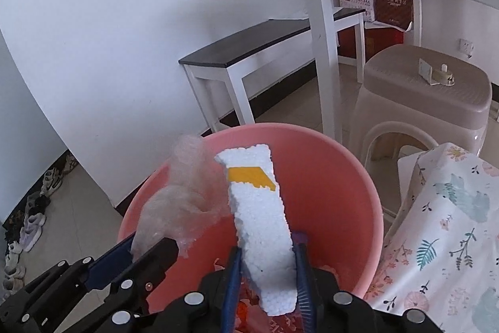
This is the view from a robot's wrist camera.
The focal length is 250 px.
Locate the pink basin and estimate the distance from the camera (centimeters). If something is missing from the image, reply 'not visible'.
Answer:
346,205, 20.2 centimeters
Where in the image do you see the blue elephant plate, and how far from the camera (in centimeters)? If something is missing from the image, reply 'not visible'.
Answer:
not visible
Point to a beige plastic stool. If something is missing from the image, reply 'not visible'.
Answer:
421,97
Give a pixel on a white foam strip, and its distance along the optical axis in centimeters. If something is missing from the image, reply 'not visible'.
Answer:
262,229, 11.8 centimeters
